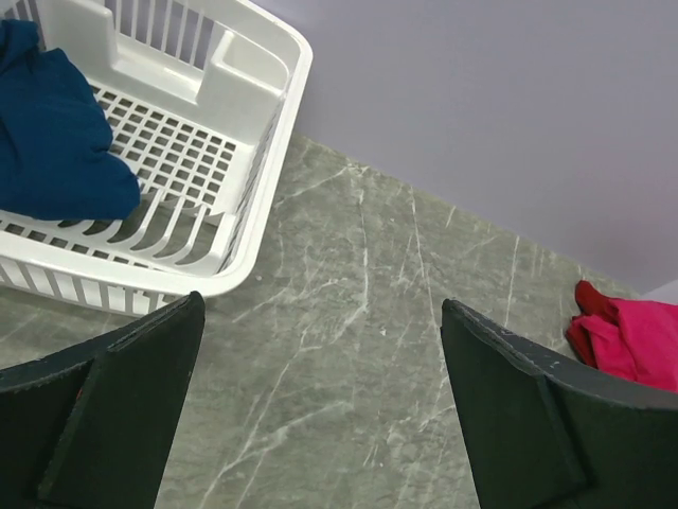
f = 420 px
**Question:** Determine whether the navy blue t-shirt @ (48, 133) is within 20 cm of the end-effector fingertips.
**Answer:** No.

